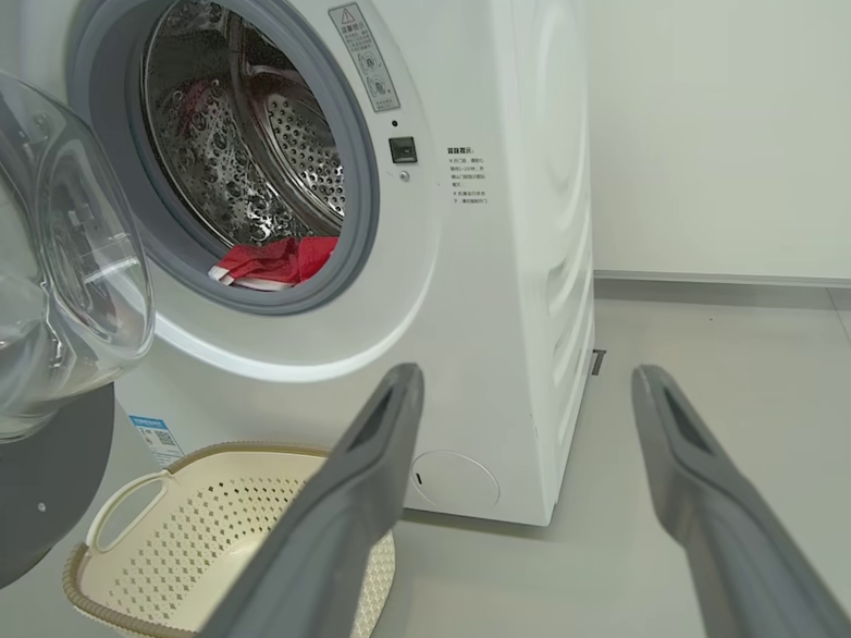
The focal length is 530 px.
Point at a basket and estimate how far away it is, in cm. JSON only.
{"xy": [145, 584], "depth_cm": 53.8}
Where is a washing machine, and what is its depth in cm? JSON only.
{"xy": [382, 80], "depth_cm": 39.6}
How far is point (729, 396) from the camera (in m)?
0.786
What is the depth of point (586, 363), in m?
0.811
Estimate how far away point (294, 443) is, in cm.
58.9
